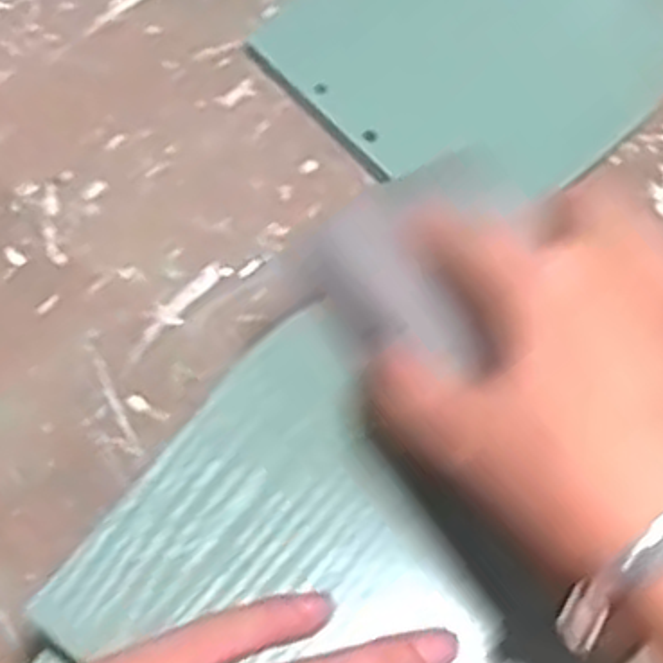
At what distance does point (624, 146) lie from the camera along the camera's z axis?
526 mm

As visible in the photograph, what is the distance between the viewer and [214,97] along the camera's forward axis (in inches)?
21.16

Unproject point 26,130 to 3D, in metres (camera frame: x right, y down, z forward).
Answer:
(-0.135, -0.089, 0.529)

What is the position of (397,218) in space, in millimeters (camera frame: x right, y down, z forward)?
(21, -36, 372)

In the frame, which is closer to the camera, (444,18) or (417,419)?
(417,419)

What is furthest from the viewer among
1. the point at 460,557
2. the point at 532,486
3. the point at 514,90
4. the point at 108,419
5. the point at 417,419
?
the point at 514,90

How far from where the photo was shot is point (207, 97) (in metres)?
0.537

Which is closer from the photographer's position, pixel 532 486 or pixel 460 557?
pixel 532 486

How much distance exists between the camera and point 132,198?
0.516 metres

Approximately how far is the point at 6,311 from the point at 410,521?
0.716 ft

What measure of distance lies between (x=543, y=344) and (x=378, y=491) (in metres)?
0.090

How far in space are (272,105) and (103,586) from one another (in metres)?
0.258

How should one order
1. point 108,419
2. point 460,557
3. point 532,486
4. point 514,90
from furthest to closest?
point 514,90, point 108,419, point 460,557, point 532,486

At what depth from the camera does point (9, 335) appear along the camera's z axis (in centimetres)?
48.9

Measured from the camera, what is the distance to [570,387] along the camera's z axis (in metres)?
0.282

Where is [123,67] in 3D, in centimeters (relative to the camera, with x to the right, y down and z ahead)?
(-9.5, -12.1, 54.5)

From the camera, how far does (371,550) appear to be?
1.167 feet

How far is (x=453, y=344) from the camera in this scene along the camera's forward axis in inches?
12.73

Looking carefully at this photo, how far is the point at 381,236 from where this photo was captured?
0.372 m

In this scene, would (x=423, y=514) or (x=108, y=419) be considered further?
(x=108, y=419)

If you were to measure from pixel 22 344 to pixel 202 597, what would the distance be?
0.177 m

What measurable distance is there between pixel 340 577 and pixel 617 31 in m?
0.313

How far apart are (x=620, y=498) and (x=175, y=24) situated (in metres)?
0.365
